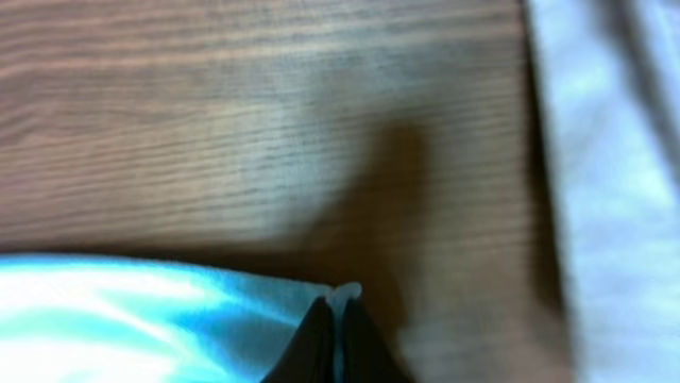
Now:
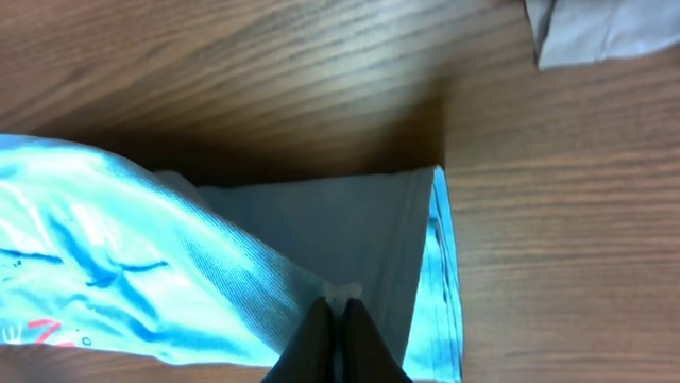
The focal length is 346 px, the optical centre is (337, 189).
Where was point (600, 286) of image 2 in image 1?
out of view
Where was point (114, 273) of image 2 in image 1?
out of view
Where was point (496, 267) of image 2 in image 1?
out of view
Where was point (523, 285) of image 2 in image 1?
out of view
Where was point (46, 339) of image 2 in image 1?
out of view
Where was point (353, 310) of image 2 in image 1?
on the gripper
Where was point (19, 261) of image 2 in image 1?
out of view
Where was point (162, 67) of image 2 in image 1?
out of view
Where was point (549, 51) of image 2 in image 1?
out of view
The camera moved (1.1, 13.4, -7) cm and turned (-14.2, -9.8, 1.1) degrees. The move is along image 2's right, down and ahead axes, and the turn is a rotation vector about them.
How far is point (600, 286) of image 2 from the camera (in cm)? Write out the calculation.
In image 1: out of view, so can't triangulate
Depth ≈ 24.1 cm
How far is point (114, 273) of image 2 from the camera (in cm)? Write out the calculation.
In image 1: out of view, so can't triangulate
Depth ≈ 33.1 cm
